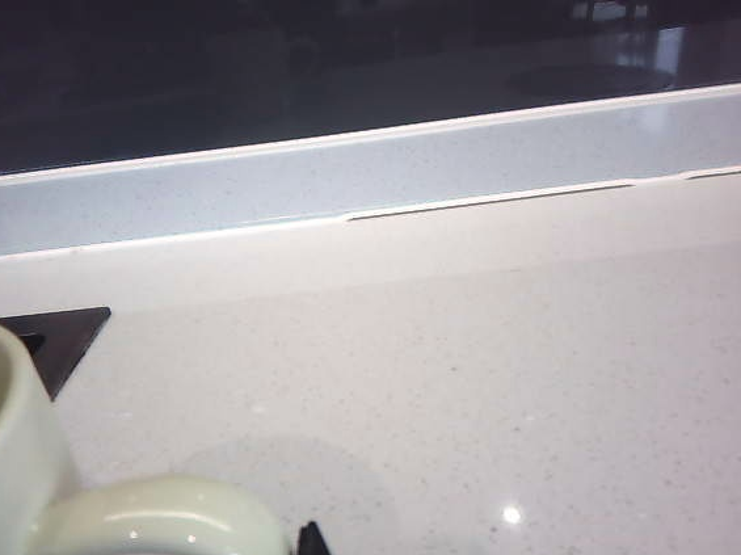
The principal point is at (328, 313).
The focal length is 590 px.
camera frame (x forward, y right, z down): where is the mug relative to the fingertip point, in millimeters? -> [-11, -36, -4]
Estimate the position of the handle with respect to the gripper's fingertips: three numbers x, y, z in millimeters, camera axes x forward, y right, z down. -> [-10, -9, -7]
